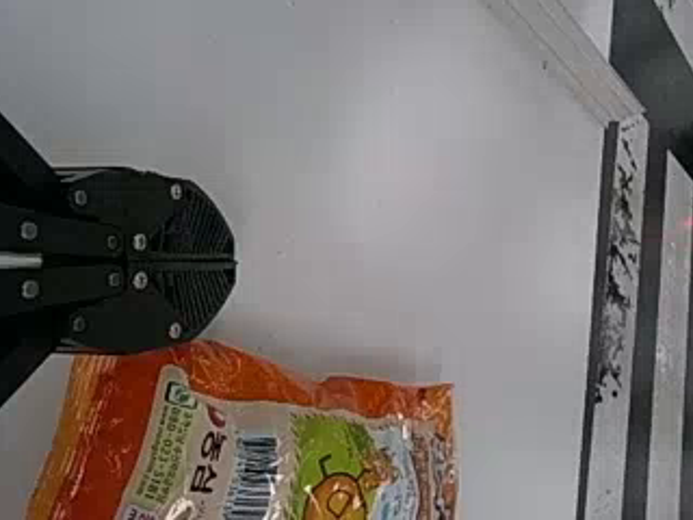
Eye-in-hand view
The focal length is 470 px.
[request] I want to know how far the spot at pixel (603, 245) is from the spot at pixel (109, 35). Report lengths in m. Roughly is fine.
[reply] 2.39 m
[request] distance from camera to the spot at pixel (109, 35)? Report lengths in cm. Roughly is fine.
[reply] 22 cm
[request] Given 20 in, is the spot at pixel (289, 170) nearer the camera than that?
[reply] yes
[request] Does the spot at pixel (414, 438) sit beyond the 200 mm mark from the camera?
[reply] yes
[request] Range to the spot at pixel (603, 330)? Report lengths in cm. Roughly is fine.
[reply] 216 cm
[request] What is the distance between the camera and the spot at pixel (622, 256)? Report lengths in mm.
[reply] 2326 mm
